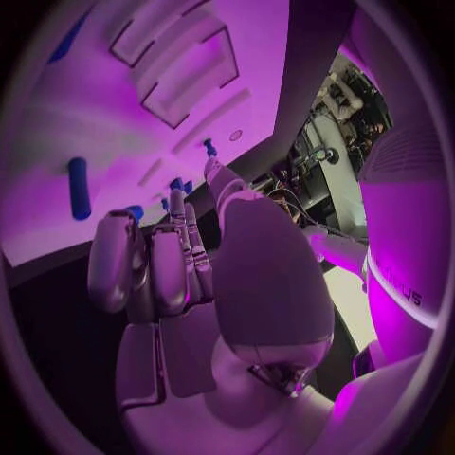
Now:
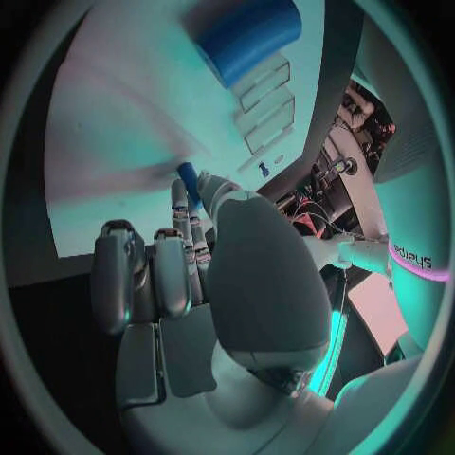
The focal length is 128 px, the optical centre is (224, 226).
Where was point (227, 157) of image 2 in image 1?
[149, 136]
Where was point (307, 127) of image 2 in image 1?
[277, 97]
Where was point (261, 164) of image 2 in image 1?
[207, 141]
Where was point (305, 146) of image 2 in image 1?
[277, 123]
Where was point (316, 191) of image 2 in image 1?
[291, 177]
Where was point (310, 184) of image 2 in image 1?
[286, 169]
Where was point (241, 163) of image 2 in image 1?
[175, 141]
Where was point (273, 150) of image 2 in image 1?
[223, 122]
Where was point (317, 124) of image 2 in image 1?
[292, 96]
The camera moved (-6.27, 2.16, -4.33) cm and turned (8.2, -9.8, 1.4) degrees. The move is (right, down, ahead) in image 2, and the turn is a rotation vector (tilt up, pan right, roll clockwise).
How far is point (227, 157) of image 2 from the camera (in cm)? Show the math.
In image 1: (149, 136)
Lens distortion: too large to triangulate
Depth: about 16.8 cm
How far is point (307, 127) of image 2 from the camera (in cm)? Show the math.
In image 1: (277, 97)
Lens distortion: too large to triangulate
Depth: about 19.1 cm
